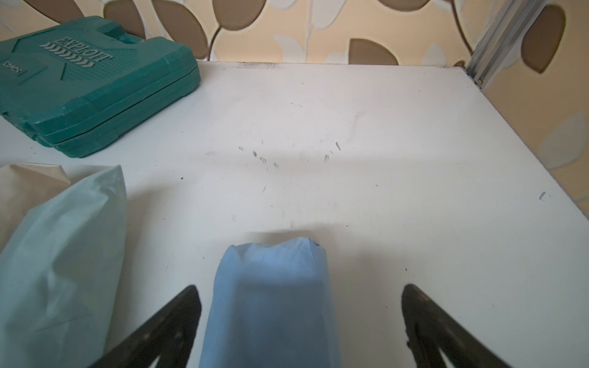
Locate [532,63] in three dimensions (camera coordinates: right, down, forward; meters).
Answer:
(0.300, -0.141, 0.263)

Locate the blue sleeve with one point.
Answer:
(271,303)

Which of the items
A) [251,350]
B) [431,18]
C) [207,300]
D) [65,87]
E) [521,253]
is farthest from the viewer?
[431,18]

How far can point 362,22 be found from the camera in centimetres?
36.6

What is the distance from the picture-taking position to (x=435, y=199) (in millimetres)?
207

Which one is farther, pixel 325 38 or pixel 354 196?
pixel 325 38

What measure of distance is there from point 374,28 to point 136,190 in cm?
43.2

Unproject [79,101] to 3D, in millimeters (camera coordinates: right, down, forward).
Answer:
(-227, -76, 213)

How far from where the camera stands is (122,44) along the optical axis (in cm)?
28.6

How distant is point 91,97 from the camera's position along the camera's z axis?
0.22 m

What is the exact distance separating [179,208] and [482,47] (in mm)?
493

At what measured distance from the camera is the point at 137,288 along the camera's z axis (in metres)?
0.16

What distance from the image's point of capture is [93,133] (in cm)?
22.8

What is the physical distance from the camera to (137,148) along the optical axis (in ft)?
0.81

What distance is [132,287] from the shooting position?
0.517 ft

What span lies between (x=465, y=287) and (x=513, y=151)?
7.99 inches

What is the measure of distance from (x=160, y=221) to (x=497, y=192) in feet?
1.10

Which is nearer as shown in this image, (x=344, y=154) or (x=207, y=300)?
(x=207, y=300)
